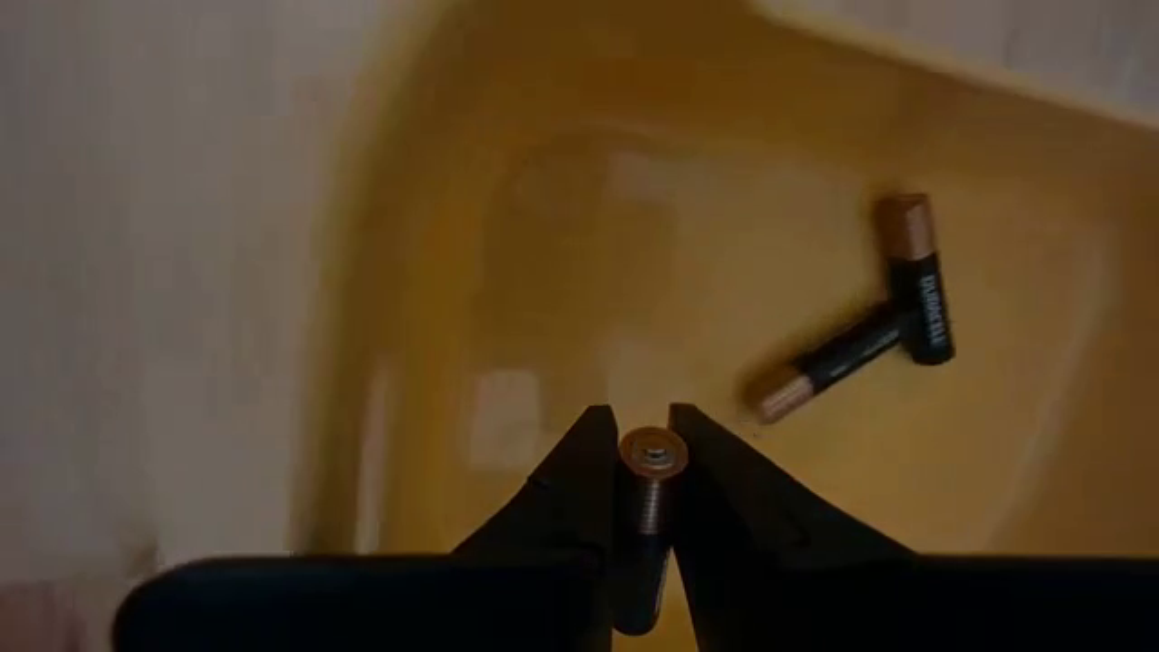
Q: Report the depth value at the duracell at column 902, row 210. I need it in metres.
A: about 0.136 m
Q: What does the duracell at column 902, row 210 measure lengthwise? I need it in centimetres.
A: about 4.2 cm
